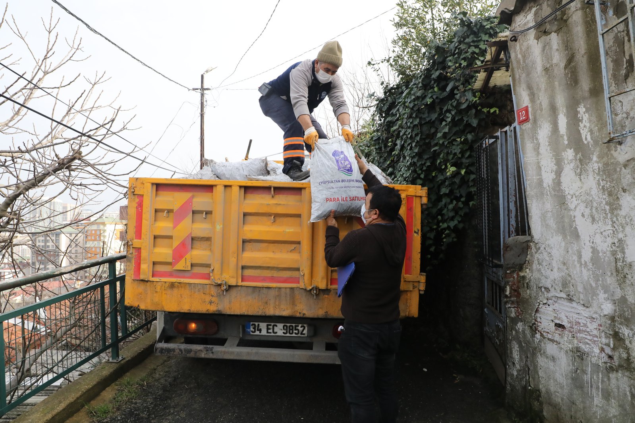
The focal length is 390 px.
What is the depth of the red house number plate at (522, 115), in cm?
278.7
